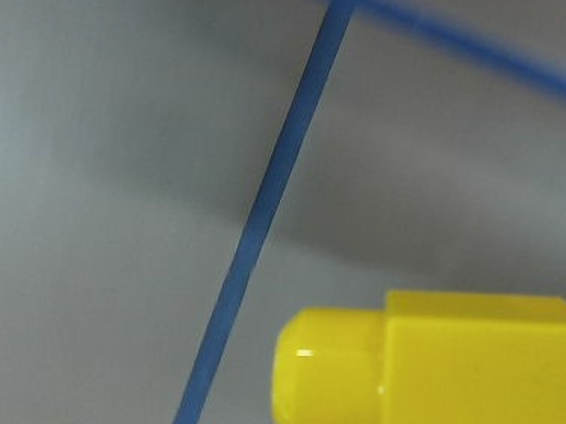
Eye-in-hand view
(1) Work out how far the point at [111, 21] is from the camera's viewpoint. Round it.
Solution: 28 cm.
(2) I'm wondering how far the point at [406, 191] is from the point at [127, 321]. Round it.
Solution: 13 cm.
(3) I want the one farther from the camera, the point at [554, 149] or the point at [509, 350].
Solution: The point at [554, 149].
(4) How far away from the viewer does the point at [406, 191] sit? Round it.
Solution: 27 cm.
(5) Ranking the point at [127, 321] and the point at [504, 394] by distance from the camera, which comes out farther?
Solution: The point at [127, 321].
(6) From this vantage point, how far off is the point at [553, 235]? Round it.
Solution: 27 cm.
